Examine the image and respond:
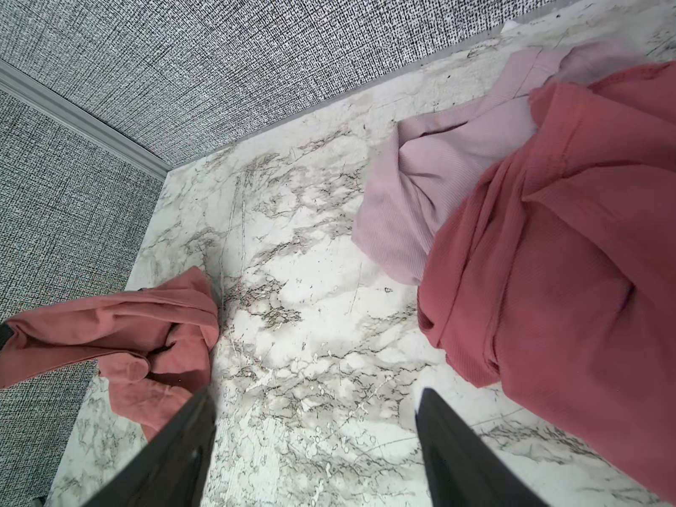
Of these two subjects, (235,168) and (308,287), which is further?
(235,168)

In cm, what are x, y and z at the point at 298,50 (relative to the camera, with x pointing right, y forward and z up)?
(-5.9, 40.3, 27.9)

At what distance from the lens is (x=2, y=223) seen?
51.3 cm

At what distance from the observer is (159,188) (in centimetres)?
75.5

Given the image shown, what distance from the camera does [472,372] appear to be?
0.215m

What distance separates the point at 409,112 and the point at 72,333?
0.475 meters

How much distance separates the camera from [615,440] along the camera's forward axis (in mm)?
168

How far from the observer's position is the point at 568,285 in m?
0.177

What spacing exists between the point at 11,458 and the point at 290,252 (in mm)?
701

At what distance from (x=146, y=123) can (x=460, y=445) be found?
2.521ft

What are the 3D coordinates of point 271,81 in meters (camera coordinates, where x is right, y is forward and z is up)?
(-0.113, 0.456, 0.268)

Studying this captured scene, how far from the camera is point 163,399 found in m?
0.370

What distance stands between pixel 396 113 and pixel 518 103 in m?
0.150

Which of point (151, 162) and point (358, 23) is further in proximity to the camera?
point (151, 162)

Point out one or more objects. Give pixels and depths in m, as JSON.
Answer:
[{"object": "red cloth", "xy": [582, 285], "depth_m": 0.174}]

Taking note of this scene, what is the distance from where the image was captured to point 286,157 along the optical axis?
463 millimetres

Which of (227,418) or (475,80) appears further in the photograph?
(227,418)

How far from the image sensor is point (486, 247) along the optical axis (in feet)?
0.652
